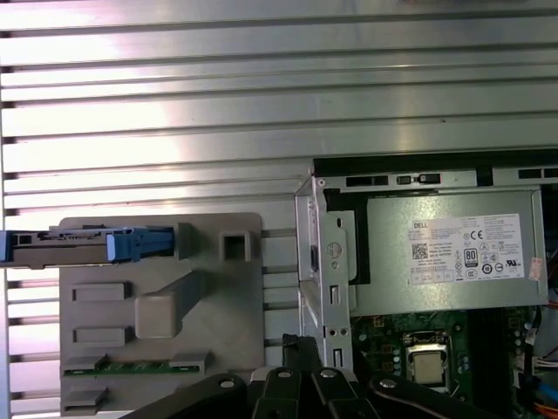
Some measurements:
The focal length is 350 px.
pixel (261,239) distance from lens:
38.0cm
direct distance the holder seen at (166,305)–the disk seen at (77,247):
6.9cm
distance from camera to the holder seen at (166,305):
23.2cm
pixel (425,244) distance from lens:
22.4cm
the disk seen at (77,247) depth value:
22.2cm
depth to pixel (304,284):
35.3cm
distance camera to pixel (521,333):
35.6cm
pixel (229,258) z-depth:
36.3cm
